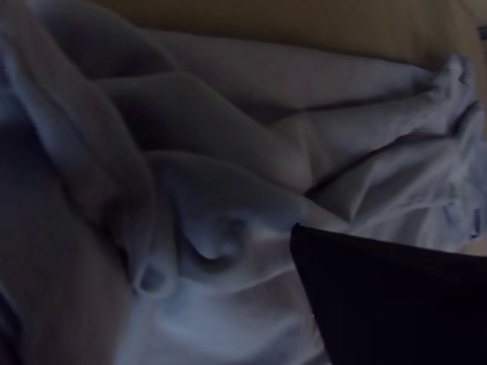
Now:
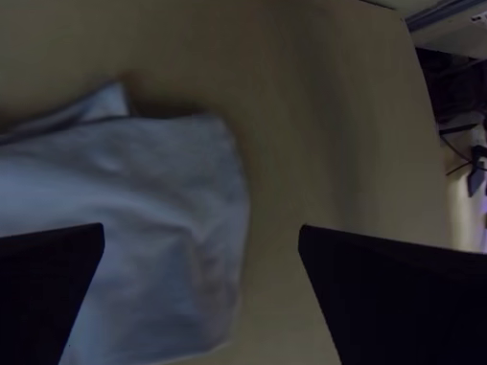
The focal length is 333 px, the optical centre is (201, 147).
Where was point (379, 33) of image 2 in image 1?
[463, 35]
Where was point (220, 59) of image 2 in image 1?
[392, 17]
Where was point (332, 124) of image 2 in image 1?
hidden
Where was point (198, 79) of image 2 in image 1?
[382, 31]
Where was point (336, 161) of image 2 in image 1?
hidden
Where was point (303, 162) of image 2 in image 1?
hidden
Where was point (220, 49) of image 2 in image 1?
[391, 5]
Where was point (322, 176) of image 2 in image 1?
hidden
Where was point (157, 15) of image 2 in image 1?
out of view
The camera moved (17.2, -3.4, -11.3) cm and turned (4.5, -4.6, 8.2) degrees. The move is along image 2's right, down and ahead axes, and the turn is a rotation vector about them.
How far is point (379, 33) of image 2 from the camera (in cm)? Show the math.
Match in image 1: (463, 35)
Lens distortion: too large to triangulate
Depth ~ 57.3 cm
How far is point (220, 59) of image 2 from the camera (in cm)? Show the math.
Match in image 1: (392, 17)
Lens distortion: too large to triangulate
Depth ~ 38.3 cm
